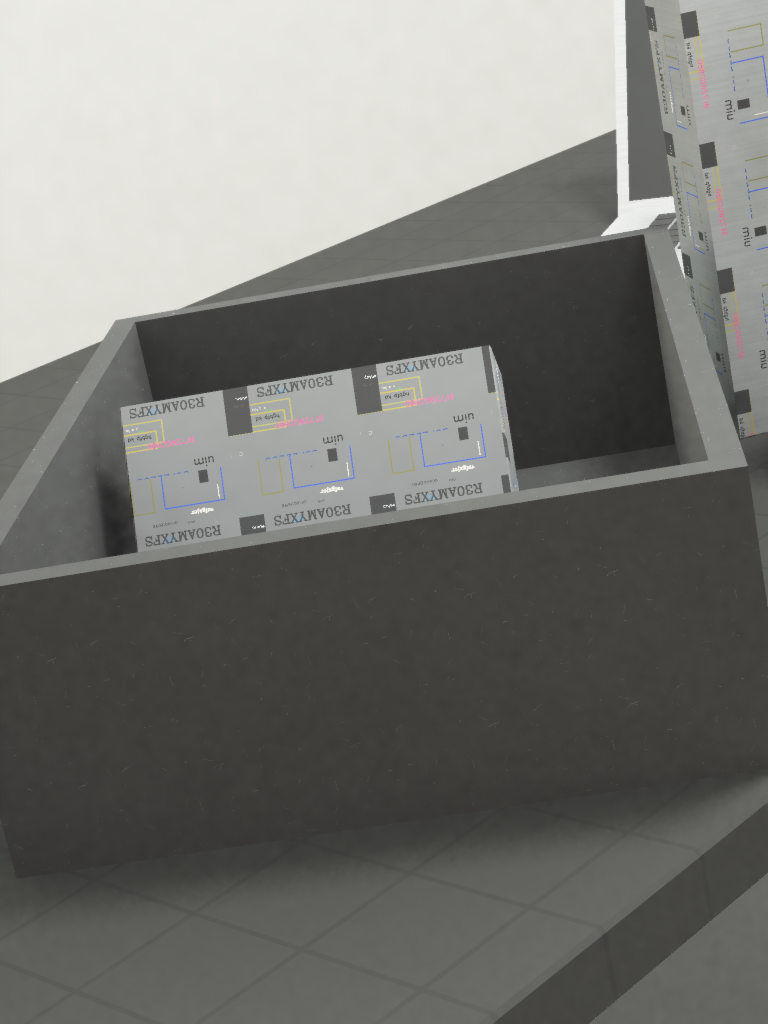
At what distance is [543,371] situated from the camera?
3.855ft

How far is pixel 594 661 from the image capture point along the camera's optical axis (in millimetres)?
810

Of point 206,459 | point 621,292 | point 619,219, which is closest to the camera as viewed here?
point 206,459

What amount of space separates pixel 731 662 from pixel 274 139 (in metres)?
3.236

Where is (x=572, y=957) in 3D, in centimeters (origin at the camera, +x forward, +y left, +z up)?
(72.7, -6.2, -14.7)

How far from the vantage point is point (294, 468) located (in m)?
1.009

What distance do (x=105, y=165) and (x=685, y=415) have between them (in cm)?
284.0

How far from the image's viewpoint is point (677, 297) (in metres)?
1.016

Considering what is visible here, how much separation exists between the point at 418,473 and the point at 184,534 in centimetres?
11.2

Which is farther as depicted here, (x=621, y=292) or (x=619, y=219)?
(x=619, y=219)

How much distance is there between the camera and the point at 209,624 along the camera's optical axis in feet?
2.667

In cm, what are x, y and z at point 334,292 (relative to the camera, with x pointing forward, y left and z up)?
(116.6, 2.6, 11.7)

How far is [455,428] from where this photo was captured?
1.002 meters

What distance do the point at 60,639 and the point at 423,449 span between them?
243mm

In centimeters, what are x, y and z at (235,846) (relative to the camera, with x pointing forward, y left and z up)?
(84.4, 5.7, -12.9)

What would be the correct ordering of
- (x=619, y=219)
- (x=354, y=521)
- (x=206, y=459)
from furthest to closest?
(x=619, y=219) → (x=206, y=459) → (x=354, y=521)

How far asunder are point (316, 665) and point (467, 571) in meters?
0.068

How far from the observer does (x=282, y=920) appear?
2.569 ft

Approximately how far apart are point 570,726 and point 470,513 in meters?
0.092

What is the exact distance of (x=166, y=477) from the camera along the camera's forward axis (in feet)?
3.335

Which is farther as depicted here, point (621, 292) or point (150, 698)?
point (621, 292)

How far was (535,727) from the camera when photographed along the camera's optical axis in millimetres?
821

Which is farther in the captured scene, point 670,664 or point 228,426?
point 228,426
